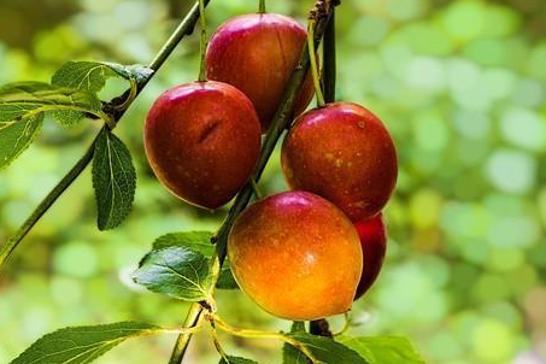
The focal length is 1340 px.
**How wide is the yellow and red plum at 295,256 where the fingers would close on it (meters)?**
About 0.029m across.

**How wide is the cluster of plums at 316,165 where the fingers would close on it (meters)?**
About 0.047m across.

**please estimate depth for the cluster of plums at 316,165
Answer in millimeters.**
That's 320mm.

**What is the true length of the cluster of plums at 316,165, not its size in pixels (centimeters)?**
My estimate is 7.0cm.

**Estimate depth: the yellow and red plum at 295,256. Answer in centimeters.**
Maybe 30.7cm.

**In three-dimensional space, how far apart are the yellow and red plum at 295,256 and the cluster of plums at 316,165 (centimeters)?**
~2.5cm

